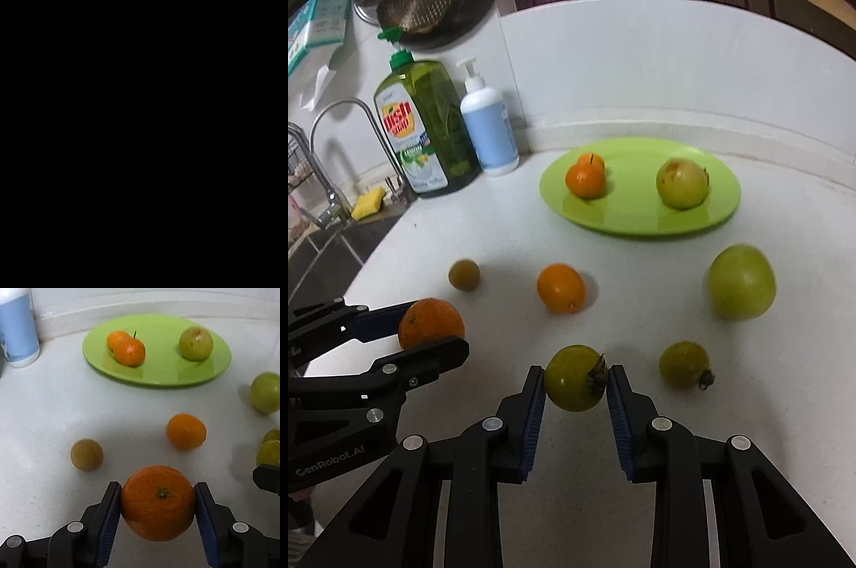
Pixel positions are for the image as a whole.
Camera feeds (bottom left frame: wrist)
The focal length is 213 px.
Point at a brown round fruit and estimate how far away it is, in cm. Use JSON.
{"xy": [86, 455], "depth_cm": 16.2}
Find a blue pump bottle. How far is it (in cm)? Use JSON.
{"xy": [14, 316], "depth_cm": 20.4}
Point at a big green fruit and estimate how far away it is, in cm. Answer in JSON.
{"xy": [268, 393], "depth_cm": 21.1}
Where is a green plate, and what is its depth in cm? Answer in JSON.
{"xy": [160, 375], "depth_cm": 24.9}
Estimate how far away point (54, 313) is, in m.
0.304
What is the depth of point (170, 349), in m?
0.306
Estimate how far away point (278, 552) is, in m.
0.064
